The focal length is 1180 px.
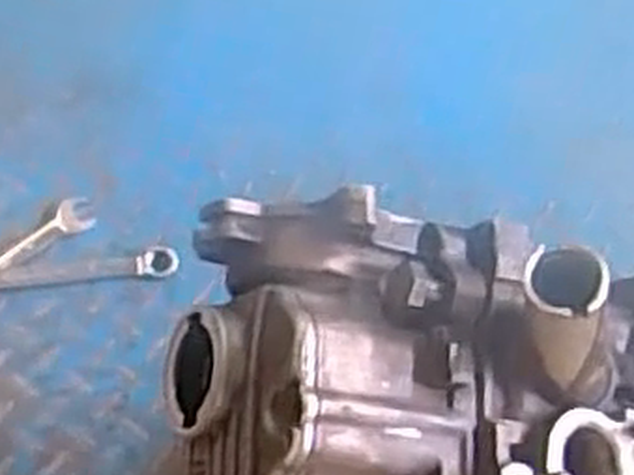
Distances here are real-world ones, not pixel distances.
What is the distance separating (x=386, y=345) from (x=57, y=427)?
438mm

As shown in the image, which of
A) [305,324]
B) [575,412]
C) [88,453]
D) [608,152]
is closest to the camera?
[305,324]

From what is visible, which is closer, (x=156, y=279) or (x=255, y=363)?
(x=255, y=363)

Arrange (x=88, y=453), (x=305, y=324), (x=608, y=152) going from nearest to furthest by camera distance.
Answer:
1. (x=305, y=324)
2. (x=88, y=453)
3. (x=608, y=152)

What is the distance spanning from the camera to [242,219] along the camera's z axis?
0.49 meters

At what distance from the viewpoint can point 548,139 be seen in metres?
0.93

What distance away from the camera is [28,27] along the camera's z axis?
3.017ft

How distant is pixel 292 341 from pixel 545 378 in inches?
4.75

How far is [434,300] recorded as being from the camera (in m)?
0.49

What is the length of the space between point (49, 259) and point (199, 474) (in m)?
0.44

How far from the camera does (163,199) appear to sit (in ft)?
2.93

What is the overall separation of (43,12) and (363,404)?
0.57m

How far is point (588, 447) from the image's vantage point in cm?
51.9

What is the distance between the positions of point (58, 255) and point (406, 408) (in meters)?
0.47

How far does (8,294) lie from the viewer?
0.86 meters

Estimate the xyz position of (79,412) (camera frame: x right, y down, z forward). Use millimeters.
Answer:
(-174, 128, 848)

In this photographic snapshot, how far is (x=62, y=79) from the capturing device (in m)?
0.92

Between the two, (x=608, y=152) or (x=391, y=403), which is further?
(x=608, y=152)

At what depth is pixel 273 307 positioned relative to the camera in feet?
1.52

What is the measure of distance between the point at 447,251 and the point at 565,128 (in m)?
0.46

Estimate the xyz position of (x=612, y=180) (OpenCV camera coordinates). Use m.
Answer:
(0.226, -0.043, 0.920)

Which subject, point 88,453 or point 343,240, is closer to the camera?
point 343,240

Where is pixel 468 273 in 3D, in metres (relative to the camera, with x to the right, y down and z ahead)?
(0.063, 0.015, 0.495)
